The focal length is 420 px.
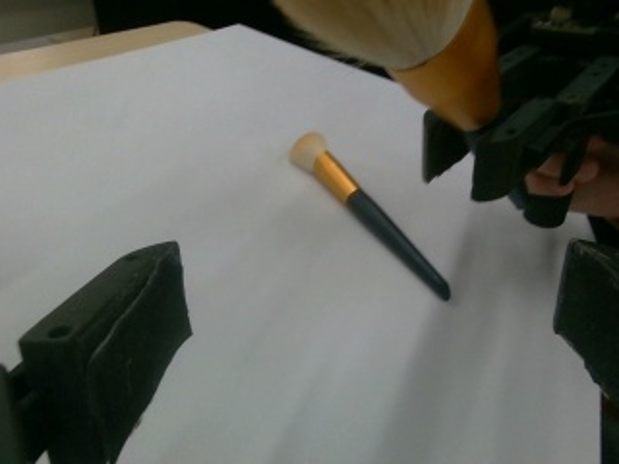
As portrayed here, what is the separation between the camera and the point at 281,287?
245 millimetres

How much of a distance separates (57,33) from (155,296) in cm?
187.1

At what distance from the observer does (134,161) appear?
31.4 centimetres

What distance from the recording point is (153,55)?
1.541ft

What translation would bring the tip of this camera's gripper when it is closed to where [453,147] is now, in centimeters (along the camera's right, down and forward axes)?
(3.8, -3.8, 3.9)

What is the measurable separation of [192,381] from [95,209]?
0.453 feet

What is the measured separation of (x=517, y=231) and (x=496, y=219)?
0.060ft

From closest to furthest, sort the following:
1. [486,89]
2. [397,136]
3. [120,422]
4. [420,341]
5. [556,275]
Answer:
1. [120,422]
2. [486,89]
3. [420,341]
4. [556,275]
5. [397,136]

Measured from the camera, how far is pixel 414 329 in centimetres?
23.6

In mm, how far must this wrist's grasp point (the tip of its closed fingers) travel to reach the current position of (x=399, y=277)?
161

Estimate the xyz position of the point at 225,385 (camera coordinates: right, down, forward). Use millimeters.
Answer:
(-39, 71, 195)

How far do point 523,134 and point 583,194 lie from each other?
0.115 meters

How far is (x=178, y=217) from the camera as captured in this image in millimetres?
276

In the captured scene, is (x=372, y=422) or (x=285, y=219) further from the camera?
(x=285, y=219)

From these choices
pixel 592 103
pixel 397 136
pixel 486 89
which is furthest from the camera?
pixel 397 136

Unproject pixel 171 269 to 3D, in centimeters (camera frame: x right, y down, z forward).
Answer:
(-2.9, 0.8, 8.8)

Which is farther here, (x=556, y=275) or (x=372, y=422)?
(x=556, y=275)

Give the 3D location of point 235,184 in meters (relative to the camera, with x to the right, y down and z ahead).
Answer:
(-0.055, -0.035, 0.312)

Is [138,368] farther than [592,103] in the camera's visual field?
No

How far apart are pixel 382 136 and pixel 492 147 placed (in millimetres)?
295

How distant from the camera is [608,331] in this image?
0.238ft

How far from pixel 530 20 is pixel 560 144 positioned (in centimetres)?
9.2

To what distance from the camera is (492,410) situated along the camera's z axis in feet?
0.673

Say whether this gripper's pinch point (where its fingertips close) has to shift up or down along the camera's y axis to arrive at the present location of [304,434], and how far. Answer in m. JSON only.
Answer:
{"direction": "down", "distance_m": 0.081}

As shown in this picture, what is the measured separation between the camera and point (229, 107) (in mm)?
404

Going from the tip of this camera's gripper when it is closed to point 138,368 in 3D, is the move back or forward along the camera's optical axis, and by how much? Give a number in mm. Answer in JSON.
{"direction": "back", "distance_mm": 39}

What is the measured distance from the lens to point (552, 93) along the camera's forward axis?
0.620 feet
